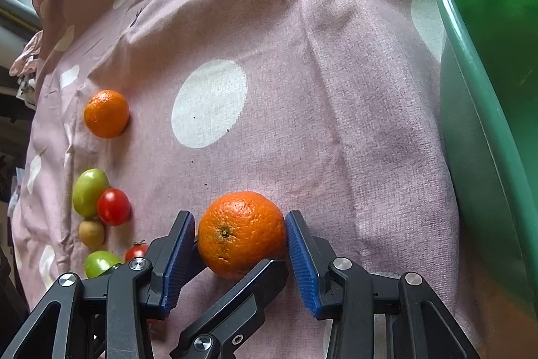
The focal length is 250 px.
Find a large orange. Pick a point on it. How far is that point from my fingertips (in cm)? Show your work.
Where the fingertips would meet: at (242, 222), depth ≈ 12.9 cm
Large orange: at (241, 230), depth ≈ 10.3 cm
Ahead = object depth − fingertip depth = 10.3 − 12.9 = -2.6 cm
Right of the fingertips ≈ 0.0 cm
Down from the fingertips ≈ -0.4 cm
Straight-line distance = √(ahead² + right² + down²) = √((-2.6)² + 0.0² + (-0.4)²) = 2.6 cm
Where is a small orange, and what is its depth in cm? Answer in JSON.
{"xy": [107, 110], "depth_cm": 20.1}
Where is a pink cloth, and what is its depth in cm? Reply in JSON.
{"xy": [275, 66], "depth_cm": 15.8}
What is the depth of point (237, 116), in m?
0.16
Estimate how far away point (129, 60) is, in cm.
21.7
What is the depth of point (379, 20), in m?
0.10
